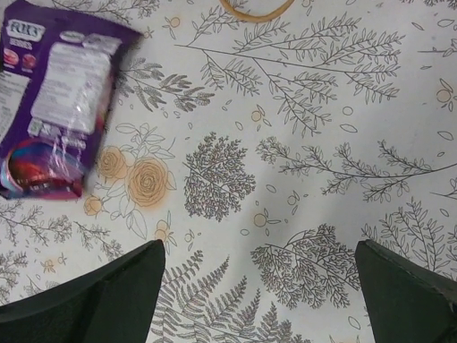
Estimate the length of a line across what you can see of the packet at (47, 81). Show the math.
Real size ≈ 16.5 cm
Edge pixels: (6, 197), (72, 11)
Size in the image = sqrt((72 - 6)^2 + (197 - 11)^2) = 197 px
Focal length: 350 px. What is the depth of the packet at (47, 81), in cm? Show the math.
Depth = focal length * real size / size in the image = 350 * 16.5 / 197 = 29.3 cm
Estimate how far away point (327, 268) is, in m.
0.22
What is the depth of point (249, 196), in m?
0.24
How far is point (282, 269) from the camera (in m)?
0.23
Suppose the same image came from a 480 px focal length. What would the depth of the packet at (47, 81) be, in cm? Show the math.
Depth = focal length * real size / size in the image = 480 * 16.5 / 197 = 40.2 cm
